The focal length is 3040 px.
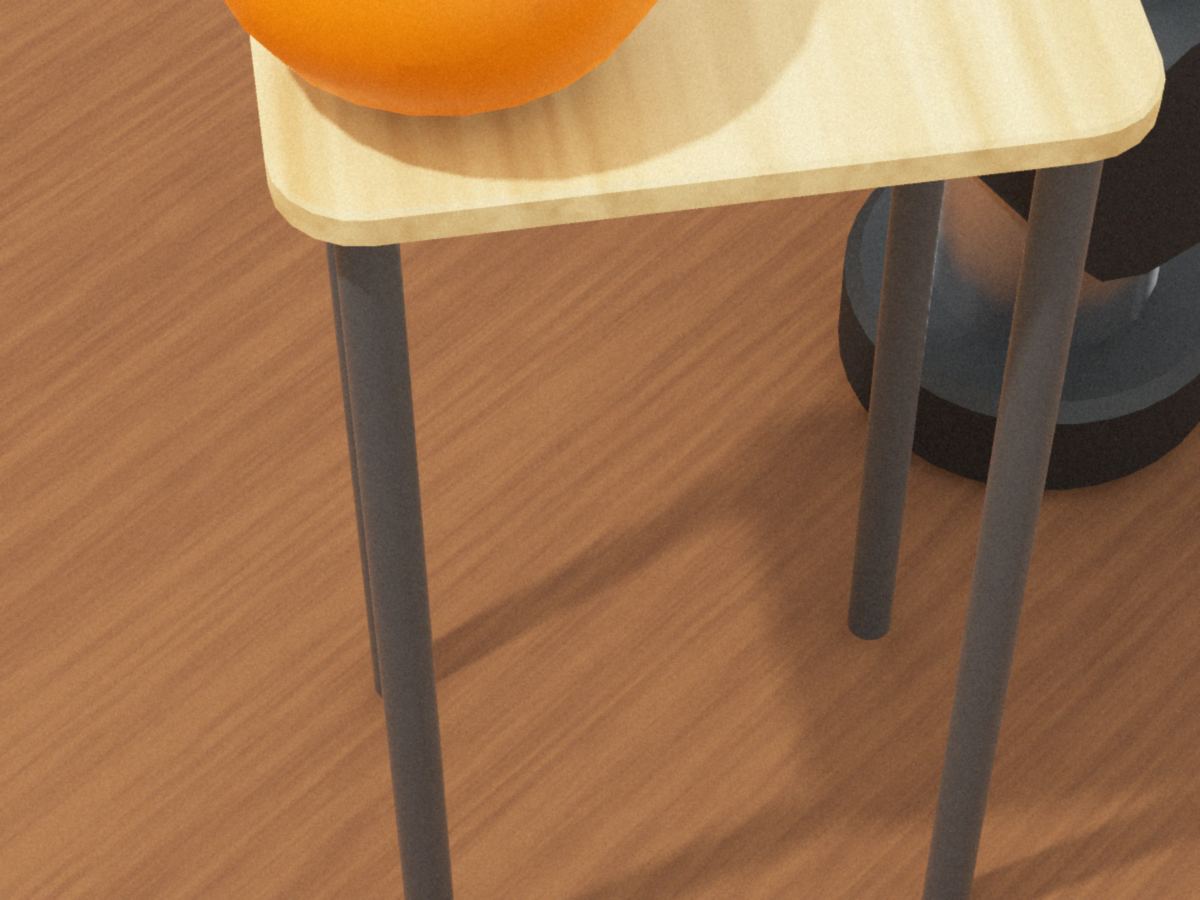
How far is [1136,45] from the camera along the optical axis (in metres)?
0.50

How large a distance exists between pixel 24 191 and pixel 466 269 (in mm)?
128

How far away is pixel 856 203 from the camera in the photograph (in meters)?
0.85

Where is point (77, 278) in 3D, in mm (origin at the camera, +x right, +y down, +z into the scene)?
(-143, -47, 829)

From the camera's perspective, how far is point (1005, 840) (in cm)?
71.8

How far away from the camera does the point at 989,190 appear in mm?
733

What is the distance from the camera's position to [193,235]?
2.753 feet

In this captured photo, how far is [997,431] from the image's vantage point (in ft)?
1.85

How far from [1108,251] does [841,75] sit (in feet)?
0.75

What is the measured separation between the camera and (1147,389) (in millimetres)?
760

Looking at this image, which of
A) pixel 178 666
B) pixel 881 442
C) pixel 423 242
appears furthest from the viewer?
pixel 423 242

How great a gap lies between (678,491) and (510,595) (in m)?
0.05

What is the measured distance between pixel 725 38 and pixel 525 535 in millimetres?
290

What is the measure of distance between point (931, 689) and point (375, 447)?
25.2 centimetres

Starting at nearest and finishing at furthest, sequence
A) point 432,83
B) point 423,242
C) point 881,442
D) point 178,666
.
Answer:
point 432,83, point 881,442, point 178,666, point 423,242

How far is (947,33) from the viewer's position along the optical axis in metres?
0.50

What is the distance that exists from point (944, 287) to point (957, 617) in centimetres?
8.5

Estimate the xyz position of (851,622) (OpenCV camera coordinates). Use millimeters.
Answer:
(62, 43, 753)

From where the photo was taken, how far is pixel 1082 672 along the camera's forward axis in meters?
0.75

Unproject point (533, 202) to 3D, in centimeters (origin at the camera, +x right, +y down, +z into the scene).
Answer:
(-1.1, -3.9, 48.1)

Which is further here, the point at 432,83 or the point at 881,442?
the point at 881,442
